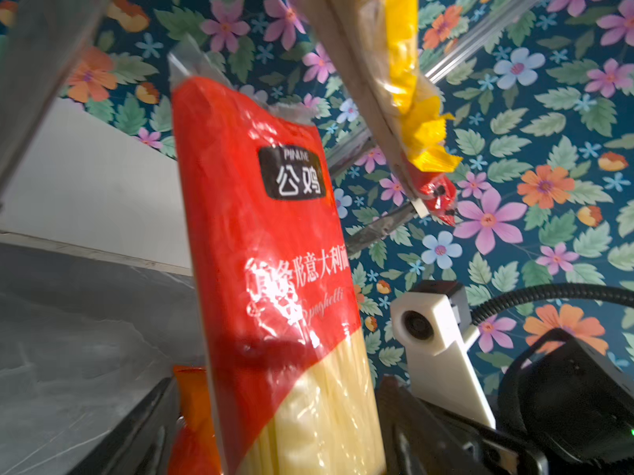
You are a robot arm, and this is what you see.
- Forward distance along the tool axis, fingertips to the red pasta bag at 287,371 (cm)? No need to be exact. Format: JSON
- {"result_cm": 1}
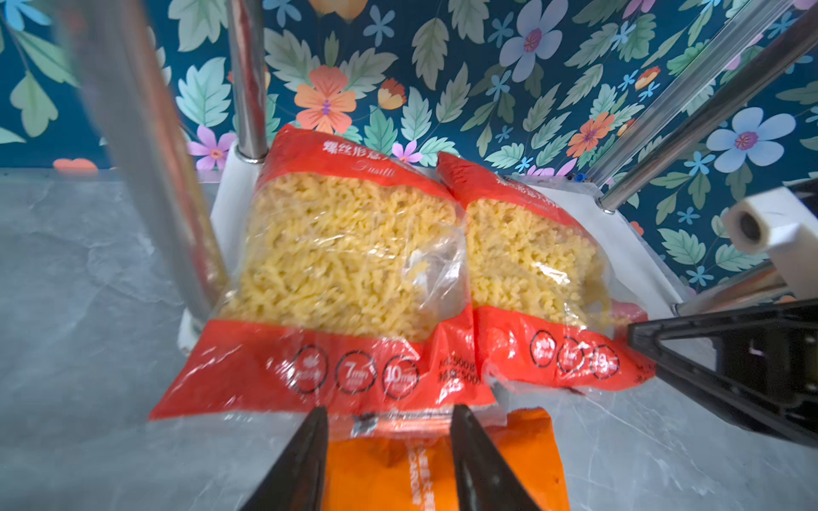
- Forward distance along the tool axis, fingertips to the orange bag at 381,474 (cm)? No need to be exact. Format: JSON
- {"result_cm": 4}
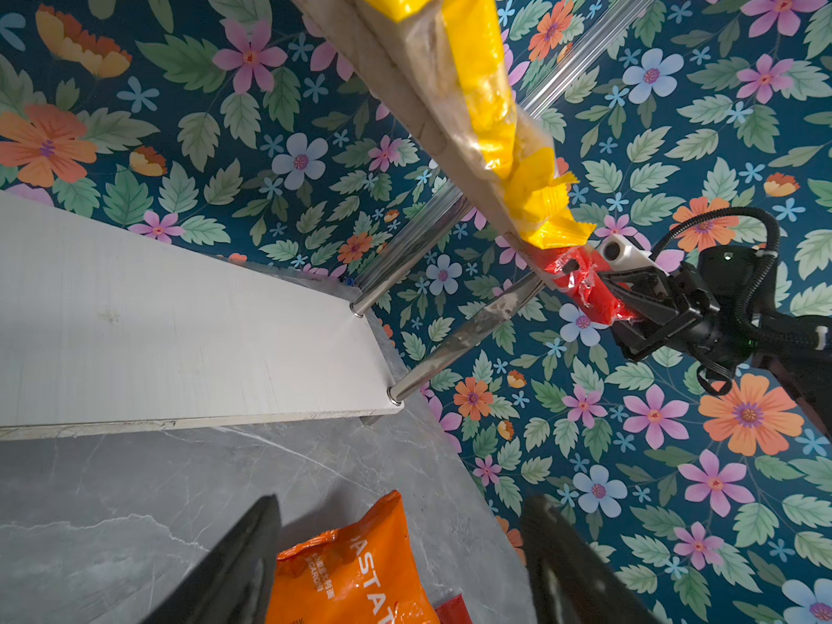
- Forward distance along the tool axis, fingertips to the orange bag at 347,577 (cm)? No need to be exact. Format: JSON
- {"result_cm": 12}
